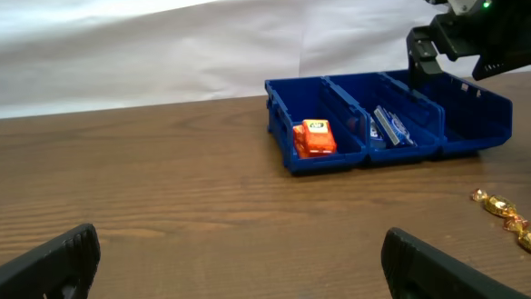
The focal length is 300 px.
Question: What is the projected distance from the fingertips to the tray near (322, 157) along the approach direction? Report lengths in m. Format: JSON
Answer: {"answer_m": 0.258}

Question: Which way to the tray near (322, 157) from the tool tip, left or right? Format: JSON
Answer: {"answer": "right"}

